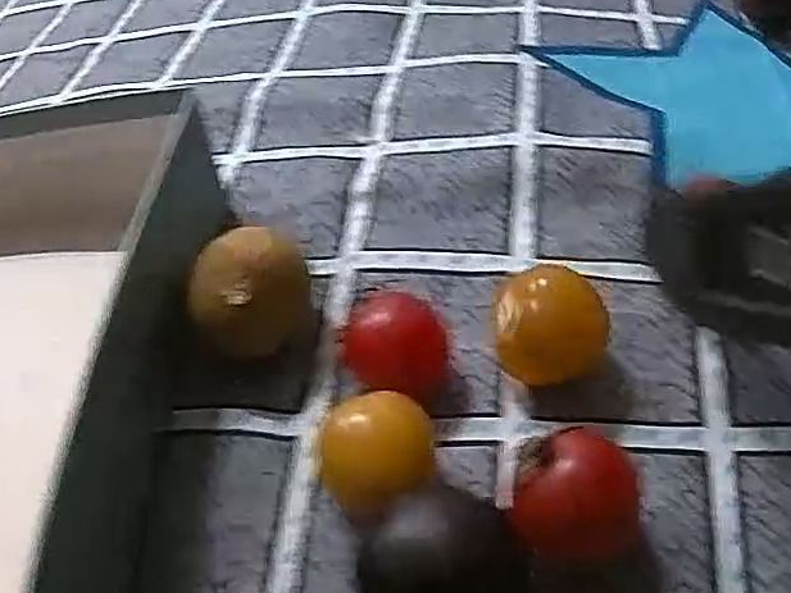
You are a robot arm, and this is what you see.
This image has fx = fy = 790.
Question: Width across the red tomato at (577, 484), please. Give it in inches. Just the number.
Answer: 0.8

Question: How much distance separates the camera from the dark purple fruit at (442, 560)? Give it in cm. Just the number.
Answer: 11.5

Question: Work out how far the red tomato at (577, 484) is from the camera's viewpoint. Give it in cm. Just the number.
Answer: 12.0

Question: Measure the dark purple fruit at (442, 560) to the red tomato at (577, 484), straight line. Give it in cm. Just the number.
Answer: 2.4

